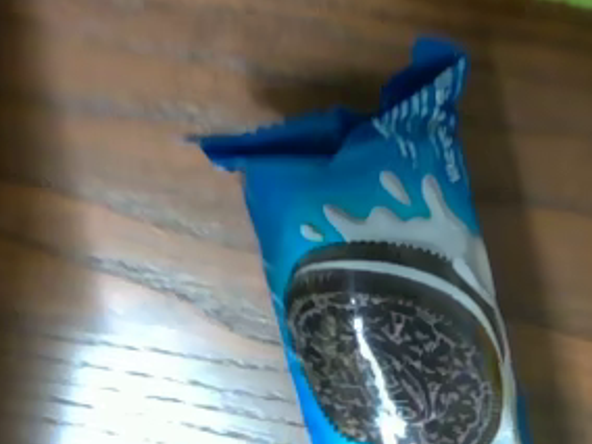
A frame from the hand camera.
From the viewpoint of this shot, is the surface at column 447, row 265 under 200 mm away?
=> Yes
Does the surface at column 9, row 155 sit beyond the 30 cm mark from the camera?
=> No
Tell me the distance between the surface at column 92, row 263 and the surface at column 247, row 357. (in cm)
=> 4.2 cm
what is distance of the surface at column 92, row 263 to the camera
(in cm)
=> 16.5 cm
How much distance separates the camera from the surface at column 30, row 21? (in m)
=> 0.160 m
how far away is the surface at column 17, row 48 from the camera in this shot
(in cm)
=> 16.1 cm
